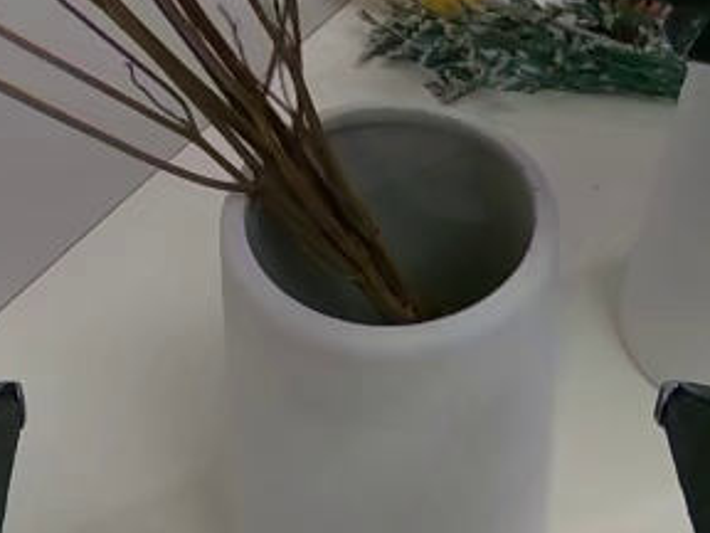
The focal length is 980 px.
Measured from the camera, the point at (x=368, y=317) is 0.181 m away.
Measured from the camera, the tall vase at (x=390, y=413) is 0.164 m away.
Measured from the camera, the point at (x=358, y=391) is 0.160 m away.
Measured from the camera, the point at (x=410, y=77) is 0.397 m away.
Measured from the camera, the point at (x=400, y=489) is 0.181 m away.
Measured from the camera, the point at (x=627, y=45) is 0.378 m away.
